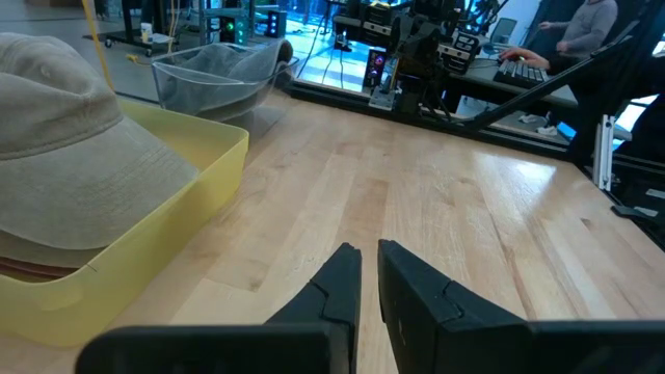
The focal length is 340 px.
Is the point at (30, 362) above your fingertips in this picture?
No.
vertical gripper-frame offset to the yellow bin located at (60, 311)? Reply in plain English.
From the hand camera's perspective, the yellow bin is offset from the gripper centerline by 7cm down.
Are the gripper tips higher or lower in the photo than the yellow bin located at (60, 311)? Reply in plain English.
The gripper tips are higher in the photo.
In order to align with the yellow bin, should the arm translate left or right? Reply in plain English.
To line up with the yellow bin, the gripper must shift left.
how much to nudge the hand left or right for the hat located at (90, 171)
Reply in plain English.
To line the gripper up with the hat located at (90, 171), it needs to move 18cm to the left.
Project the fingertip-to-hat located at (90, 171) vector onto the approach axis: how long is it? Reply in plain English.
The approach depth from the fingertips to the hat located at (90, 171) is about 12cm.
